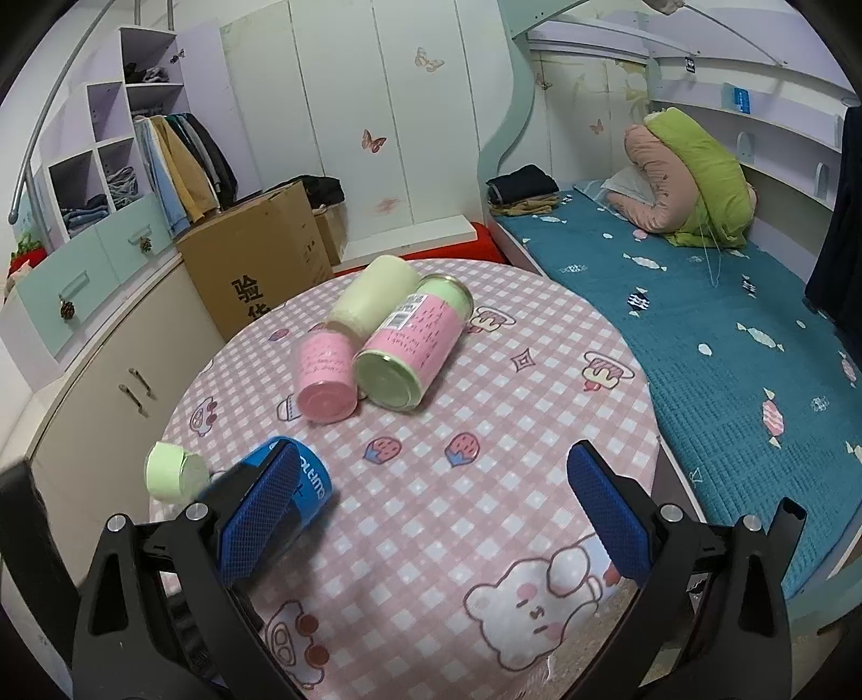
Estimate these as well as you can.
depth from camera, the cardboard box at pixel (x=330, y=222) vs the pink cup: farther
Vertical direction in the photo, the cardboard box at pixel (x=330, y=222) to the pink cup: down.
